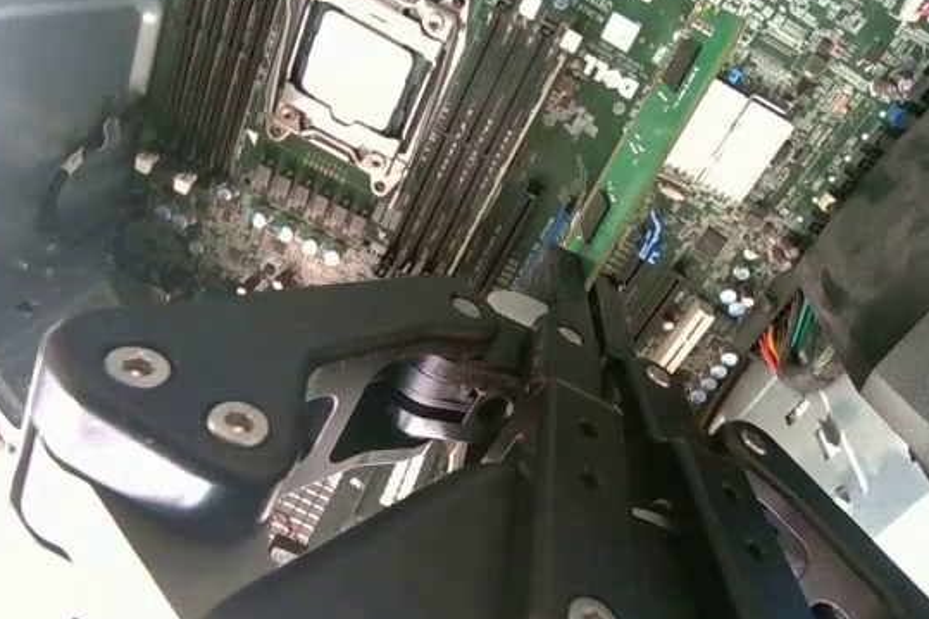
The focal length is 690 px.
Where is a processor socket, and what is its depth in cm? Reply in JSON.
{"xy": [369, 52], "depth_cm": 29.9}
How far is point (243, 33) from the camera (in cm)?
30.7
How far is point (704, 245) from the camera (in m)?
0.33
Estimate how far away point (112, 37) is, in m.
0.29
